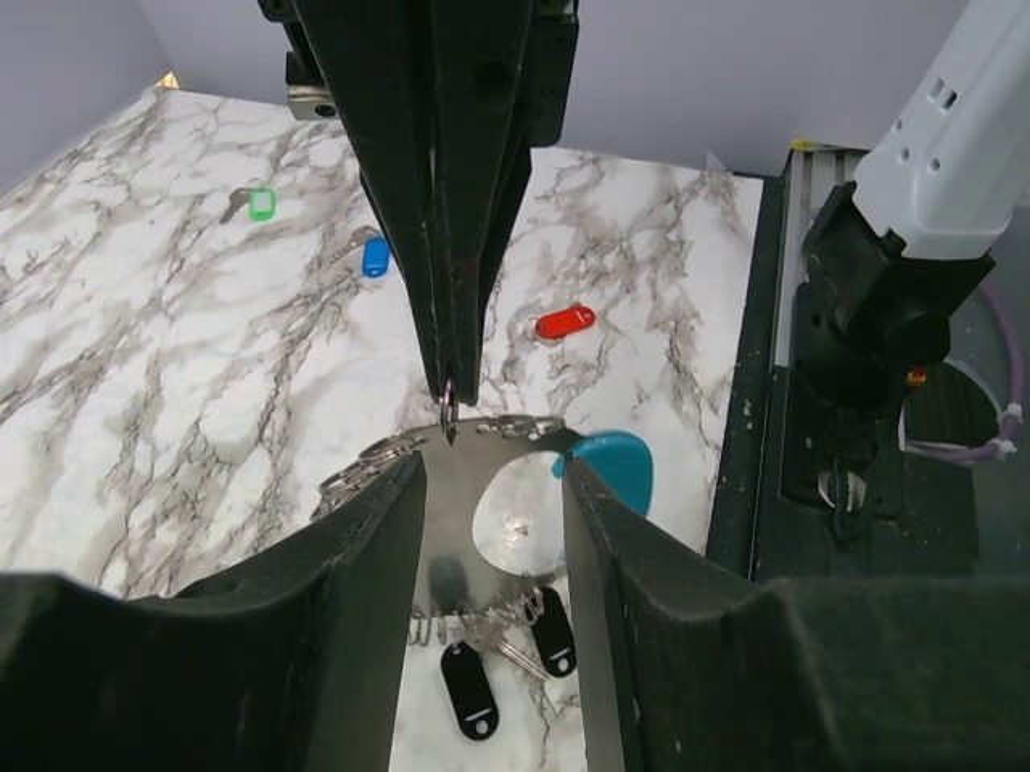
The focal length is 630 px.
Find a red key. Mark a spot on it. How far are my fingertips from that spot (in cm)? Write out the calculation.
Where the fingertips would meet: at (492, 473), depth: about 14.9 cm
Red key: at (556, 325), depth: about 48.7 cm
Forward = object depth - fingertip depth = 48.7 - 14.9 = 33.8 cm
Right of the fingertips: about 3.5 cm
Down from the fingertips: about -7.1 cm
Distance = sqrt(forward^2 + right^2 + down^2) = sqrt(33.8^2 + 3.5^2 + (-7.1)^2) = 34.7 cm
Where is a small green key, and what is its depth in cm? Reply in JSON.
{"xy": [263, 197], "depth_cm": 60.3}
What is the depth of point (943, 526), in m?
0.379
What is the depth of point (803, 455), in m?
0.407
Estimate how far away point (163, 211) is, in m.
0.596
